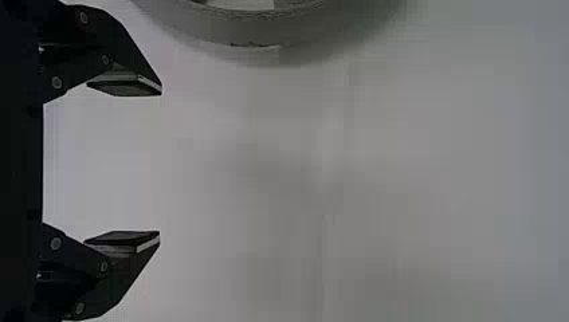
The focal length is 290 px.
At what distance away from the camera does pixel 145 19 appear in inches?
10.29

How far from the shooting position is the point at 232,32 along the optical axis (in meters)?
0.218

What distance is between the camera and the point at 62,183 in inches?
9.84

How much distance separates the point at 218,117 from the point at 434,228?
21.0cm

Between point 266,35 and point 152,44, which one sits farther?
point 152,44

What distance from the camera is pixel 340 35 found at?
262 mm

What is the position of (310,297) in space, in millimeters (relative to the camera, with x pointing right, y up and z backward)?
(21, -112, -242)

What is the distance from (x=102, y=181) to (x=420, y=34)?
1.026ft

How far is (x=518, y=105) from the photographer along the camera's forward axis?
25.6cm

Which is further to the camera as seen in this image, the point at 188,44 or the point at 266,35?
the point at 188,44

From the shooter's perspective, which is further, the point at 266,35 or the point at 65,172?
the point at 65,172

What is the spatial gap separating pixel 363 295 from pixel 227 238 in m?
0.124

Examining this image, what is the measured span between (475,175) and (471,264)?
0.077 m

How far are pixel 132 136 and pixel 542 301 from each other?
0.379 meters

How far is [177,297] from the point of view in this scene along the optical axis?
24.1 centimetres

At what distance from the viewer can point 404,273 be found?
24.4 centimetres

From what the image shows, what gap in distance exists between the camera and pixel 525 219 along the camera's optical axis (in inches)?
9.73

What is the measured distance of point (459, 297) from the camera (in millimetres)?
242

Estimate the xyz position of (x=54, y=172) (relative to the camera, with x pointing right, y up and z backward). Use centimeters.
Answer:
(-20.3, -0.8, -25.1)

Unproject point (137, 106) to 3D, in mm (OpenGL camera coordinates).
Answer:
(-131, 51, -255)

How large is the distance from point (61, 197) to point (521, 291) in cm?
40.3
